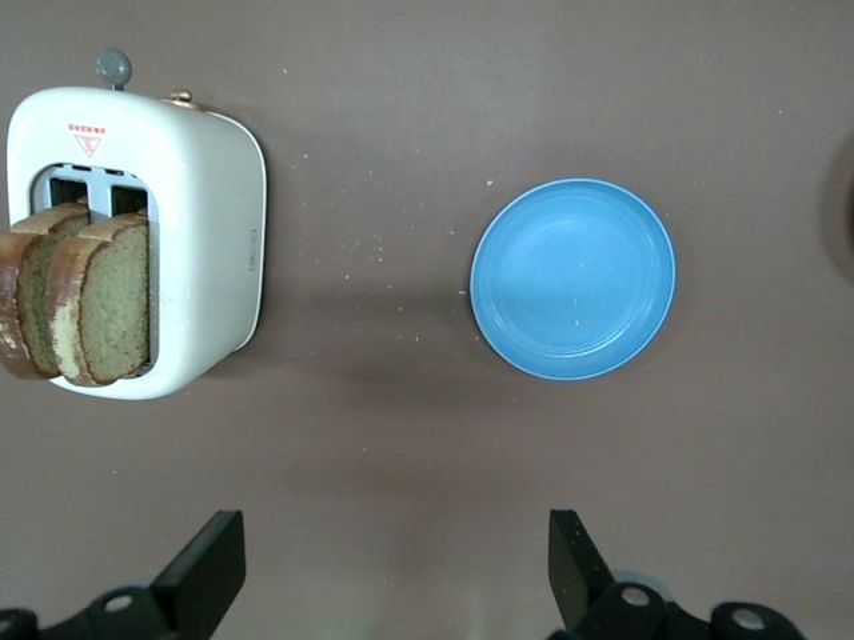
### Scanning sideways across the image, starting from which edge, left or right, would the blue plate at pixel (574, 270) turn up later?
left

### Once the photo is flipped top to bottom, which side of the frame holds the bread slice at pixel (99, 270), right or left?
left

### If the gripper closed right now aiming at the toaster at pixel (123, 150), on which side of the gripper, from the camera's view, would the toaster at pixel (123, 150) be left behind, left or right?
left

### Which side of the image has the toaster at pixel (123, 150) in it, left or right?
left

